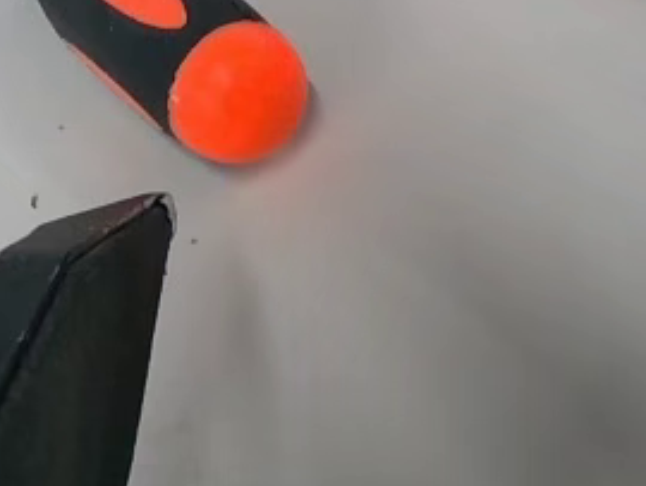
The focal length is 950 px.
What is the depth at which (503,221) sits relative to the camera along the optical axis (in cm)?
12.6

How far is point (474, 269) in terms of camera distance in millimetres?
123

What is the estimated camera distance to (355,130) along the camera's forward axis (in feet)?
0.454

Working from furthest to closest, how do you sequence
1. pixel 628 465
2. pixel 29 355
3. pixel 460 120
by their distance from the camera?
1. pixel 460 120
2. pixel 628 465
3. pixel 29 355

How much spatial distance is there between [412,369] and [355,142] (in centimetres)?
3.6

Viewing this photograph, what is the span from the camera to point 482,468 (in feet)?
0.365

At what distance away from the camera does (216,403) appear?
0.124 metres

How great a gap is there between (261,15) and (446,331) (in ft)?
0.217

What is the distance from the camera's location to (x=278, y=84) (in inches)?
5.34

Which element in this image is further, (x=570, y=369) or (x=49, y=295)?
(x=570, y=369)

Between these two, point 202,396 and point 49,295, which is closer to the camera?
point 49,295

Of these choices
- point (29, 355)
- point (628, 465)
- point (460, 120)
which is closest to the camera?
point (29, 355)

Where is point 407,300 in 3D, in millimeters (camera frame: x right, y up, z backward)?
(11, -7, -124)

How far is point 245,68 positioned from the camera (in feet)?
0.439

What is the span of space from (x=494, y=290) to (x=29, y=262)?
0.063m

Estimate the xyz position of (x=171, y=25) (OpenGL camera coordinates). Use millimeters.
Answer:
(-22, 32, -139)

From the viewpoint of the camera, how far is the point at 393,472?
11.4cm

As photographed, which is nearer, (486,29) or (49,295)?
(49,295)

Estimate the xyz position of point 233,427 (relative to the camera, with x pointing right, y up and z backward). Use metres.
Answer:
(-0.011, -0.023, -0.121)

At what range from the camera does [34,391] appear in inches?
2.73

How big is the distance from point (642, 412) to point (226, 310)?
0.182 feet

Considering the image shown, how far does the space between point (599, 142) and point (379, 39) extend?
39 millimetres
